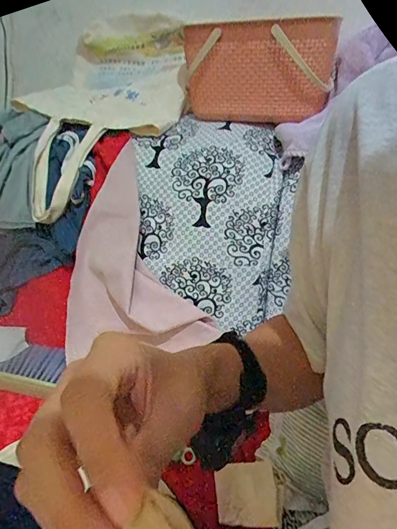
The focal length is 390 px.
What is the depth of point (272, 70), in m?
0.633
